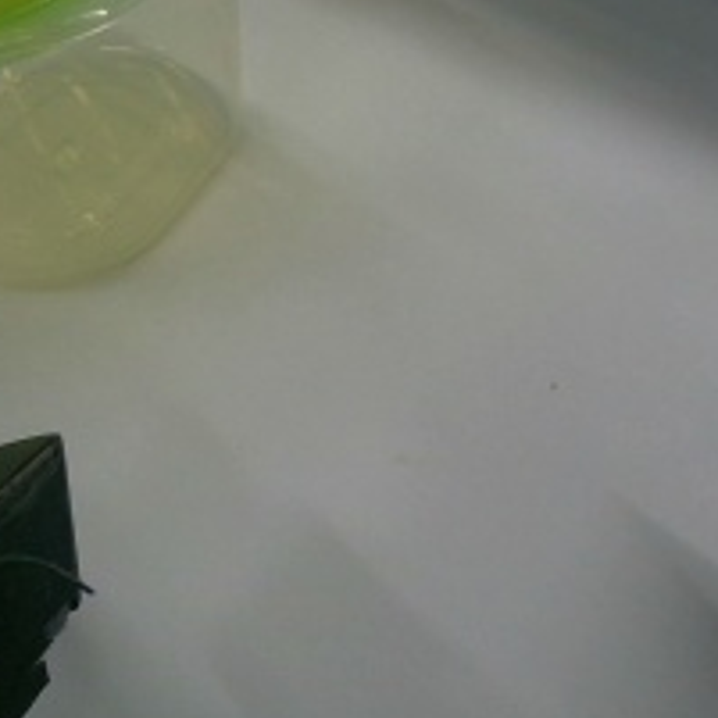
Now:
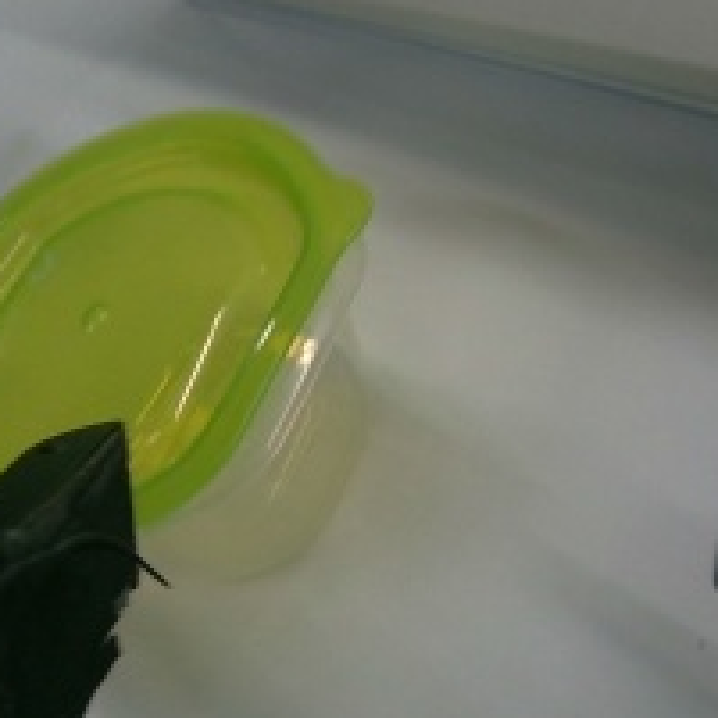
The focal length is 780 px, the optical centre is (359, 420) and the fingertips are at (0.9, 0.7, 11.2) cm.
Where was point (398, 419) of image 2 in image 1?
[260, 152]
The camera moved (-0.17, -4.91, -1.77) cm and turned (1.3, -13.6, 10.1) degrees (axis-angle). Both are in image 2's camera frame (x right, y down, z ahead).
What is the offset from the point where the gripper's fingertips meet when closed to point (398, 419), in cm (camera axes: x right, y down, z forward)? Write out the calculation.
Same point in image 1: (260, 152)
Lens distortion: small
Corrected for the turn = (260, 152) rotated by (-1.3, 13.6, -10.1) degrees = (402, 179)
Parallax in y = 179 − 419 = -240 px
Pixels from centre = 179 − 420 = -241 px
Depth = (focal length × move down − pixels from centre × move ahead) ÷ parallax = (780 × (-4.91) − (-241) × (-1.77)) ÷ (-240) = (-3829.8 − 426.57) ÷ (-240) = -4256.37 ÷ (-240) = 17.7 cm
Right of the camera = (x − centre x) × depth ÷ focal length = (398 − 359) × 17.7 ÷ 780 = 0.9 cm
Down from the camera = (y − centre y) × depth ÷ focal length = (419 − 420) × 17.7 ÷ 780 = 0.0 cm
Offset = (right, down, depth) − fingertips = (0.9, 0.0, 17.7) − (0.9, 0.7, 11.2) = (0.0, -0.7, 6.5) cm
Between the fingers? no
